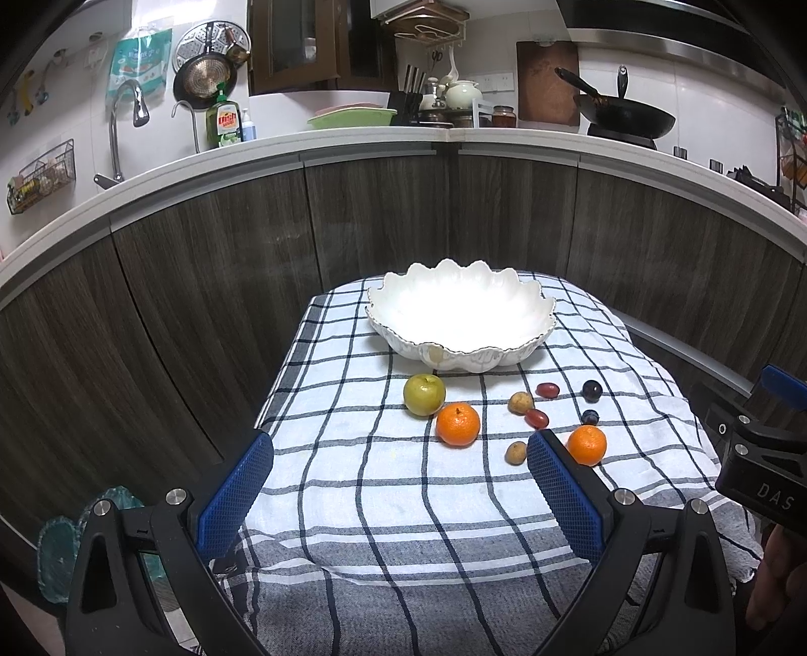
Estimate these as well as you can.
Q1. Judging by the image, how wide do you think the green apple is (m)?
A1. 0.046 m

Q2. Which is farther out, the dish soap bottle near x=222, y=121 or the green apple?
A2. the dish soap bottle

Q3. When you look at this picture and think about how far things are from the camera, which would you say is nearer, the white scalloped bowl or the checked cloth?
A3. the checked cloth

